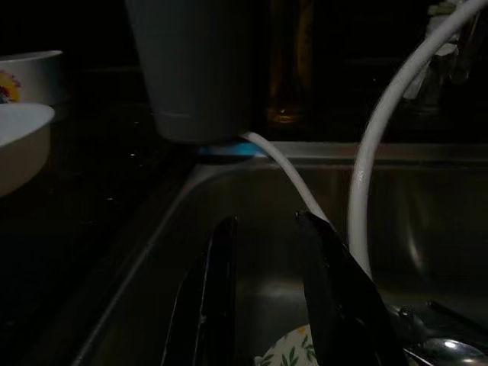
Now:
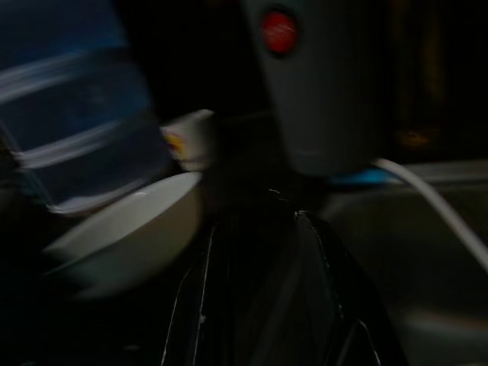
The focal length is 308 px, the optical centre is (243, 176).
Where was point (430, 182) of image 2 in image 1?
[290, 159]
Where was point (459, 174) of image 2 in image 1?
[315, 155]
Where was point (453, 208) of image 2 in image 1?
[307, 185]
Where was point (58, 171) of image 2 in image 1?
out of view
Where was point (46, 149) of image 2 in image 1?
out of view
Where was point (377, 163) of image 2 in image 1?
[246, 136]
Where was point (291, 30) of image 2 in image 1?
out of view
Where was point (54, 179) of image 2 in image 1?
out of view
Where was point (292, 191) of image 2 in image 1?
[154, 156]
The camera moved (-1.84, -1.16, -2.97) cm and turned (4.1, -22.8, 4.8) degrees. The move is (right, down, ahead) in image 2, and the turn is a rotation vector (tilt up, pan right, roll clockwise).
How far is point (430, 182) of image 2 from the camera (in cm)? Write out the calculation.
Same point in image 1: (290, 159)
Lens distortion: small
Without the rotation = (290, 159) rotated by (-4.1, 22.8, -4.8) degrees = (430, 170)
Shift in y = 170 - 182 = -12 px
Pixels from centre = 170 - 176 = -6 px
Depth = (focal length × move down - pixels from centre × move ahead) / shift = (308 × (-1.16) - (-6) × (-2.97)) / (-12) = (-357.28 - 17.82) / (-12) = -375.1 / (-12) = 31.3 cm
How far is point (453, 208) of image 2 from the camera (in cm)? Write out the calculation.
Same point in image 1: (307, 185)
Lens distortion: small
Without the rotation = (307, 185) rotated by (-4.1, 22.8, -4.8) degrees = (457, 199)
Shift in y = 199 - 208 = -9 px, too small to triangulate
Depth by eye ≈ 29.8 cm
